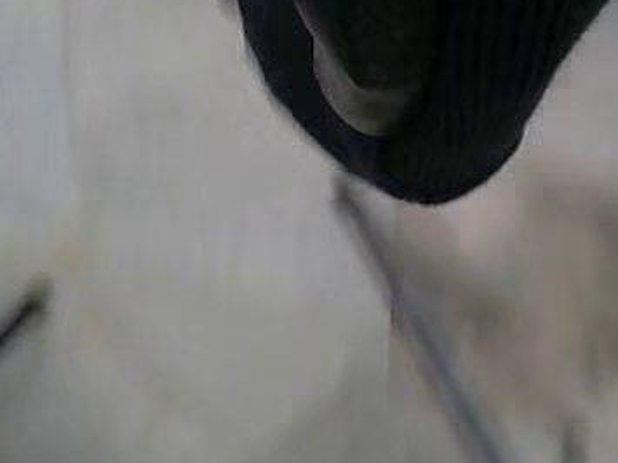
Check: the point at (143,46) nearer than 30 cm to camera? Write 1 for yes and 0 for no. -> 0
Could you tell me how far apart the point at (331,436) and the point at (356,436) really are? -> 2.8 cm
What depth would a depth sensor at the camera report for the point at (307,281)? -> 73.0 cm
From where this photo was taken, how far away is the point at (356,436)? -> 81.2 cm
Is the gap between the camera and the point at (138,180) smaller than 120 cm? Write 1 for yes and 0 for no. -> 1
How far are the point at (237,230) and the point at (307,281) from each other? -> 8.9 cm
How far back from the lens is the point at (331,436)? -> 81.5 cm
